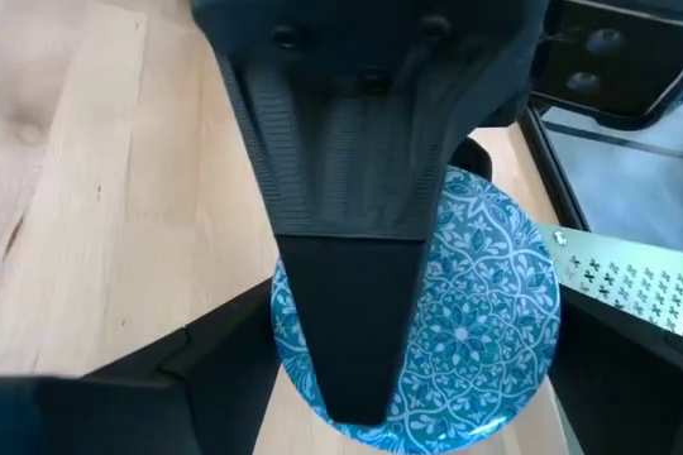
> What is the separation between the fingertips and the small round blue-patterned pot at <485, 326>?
2.8 cm.
